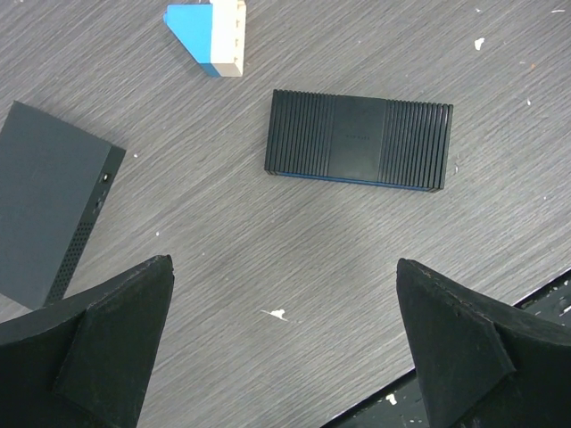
How much more depth does the point at column 19, row 88 have than the point at column 501, row 158, in cm? Reply in plain English. 5.2 cm farther.
Report the depth value at the point at column 541, row 126. Give it in cm. Reply in plain English. It's 30.5 cm away.
Say which is more distant from the camera: the point at column 403, row 175 or the point at column 201, row 144. Reply in plain English. It's the point at column 201, row 144.
Would the point at column 467, row 200 be farther from the viewpoint than the point at column 36, row 44? True or false? False
how far away is the point at column 541, row 126 from the point at column 201, row 144
Give it in cm. Reply in plain English. Best guess: 28.1 cm.
How far is the point at column 19, row 88 located from the point at column 467, row 200, in cm? Reply in plain English. Somewhere around 41.5 cm.
